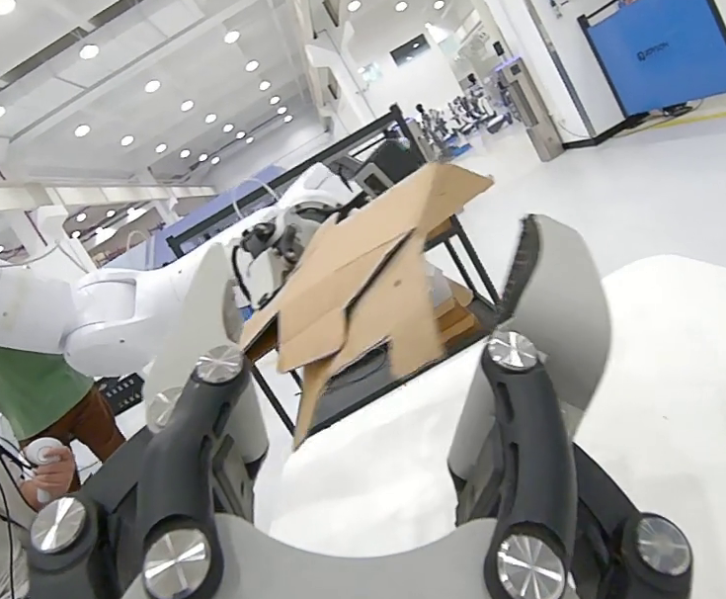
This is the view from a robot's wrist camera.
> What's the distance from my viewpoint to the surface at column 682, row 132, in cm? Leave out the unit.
326.3
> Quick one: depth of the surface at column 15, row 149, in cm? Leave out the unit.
511.0
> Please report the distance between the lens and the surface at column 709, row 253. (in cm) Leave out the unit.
179.9
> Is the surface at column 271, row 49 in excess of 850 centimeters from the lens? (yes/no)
no
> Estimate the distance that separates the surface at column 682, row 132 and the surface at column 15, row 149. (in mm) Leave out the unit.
6523
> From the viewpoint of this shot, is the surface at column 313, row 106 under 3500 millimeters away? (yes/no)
no
